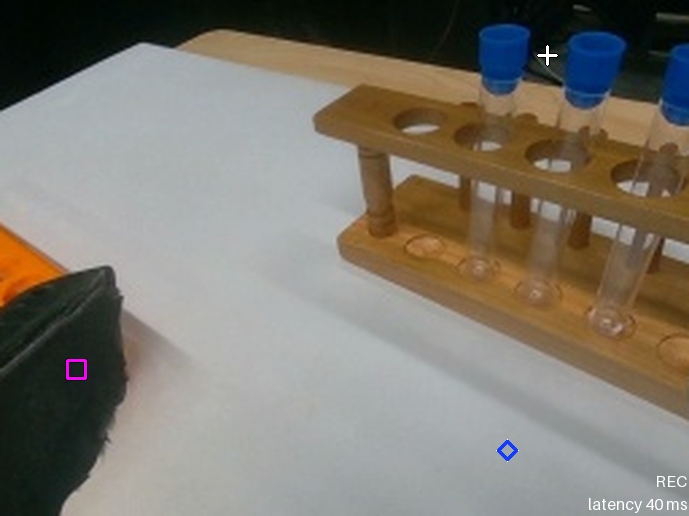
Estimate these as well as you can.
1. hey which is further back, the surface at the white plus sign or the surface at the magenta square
surface at the white plus sign
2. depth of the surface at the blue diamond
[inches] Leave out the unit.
8.5
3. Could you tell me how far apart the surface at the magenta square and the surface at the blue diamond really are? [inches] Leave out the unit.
7.1
